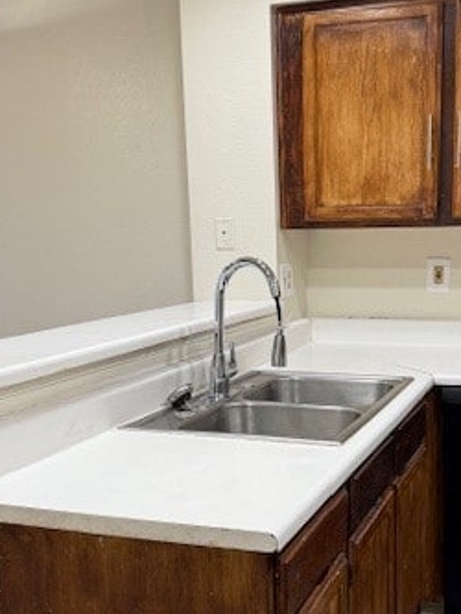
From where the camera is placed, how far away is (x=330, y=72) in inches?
112

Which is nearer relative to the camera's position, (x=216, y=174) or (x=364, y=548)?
(x=364, y=548)

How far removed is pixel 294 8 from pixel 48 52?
1336 millimetres

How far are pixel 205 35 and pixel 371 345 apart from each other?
4.11 ft

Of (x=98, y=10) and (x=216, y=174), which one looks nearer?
(x=216, y=174)

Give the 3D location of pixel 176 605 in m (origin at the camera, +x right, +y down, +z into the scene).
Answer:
(-0.09, 0.47, 1.28)

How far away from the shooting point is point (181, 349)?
86.1 inches

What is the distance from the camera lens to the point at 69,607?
4.47 feet

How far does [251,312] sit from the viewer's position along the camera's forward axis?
2.62 metres

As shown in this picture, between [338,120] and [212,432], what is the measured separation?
1.35 m

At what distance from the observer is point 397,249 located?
3084 mm

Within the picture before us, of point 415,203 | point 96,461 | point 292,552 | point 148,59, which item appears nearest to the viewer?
point 292,552

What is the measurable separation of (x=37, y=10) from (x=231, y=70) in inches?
48.7

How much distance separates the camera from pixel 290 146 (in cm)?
292

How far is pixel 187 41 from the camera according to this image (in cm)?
306

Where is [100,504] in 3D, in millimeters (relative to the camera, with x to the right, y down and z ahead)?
(-215, 328, 1370)

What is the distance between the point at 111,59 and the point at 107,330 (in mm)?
1953

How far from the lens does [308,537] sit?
54.5 inches

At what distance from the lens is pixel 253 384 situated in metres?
2.35

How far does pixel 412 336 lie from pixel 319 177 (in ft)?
2.24

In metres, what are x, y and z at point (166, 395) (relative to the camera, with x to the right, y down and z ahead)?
(-0.16, 0.22, 2.08)

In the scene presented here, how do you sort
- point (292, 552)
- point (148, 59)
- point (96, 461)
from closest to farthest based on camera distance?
1. point (292, 552)
2. point (96, 461)
3. point (148, 59)

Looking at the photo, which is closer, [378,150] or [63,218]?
[378,150]
